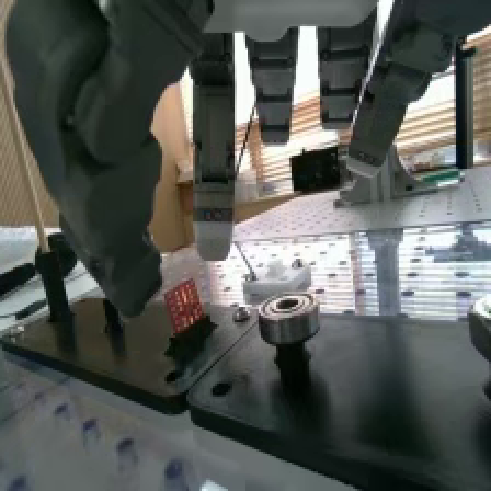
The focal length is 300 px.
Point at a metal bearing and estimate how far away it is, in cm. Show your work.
Location: (286, 318)
Endpoints: (259, 320), (318, 320)
Apparent size = 318 - 259 = 59 px
True size ≈ 2.2 cm
Depth = focal length · true size / apparent size = 300 · 2.2 / 59 = 11.2 cm
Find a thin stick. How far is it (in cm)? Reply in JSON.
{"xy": [18, 143], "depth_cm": 21.7}
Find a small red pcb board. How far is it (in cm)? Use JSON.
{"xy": [183, 303], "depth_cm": 15.2}
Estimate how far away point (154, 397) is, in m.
0.118
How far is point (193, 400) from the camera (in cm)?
11.0
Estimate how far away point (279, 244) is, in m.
0.343
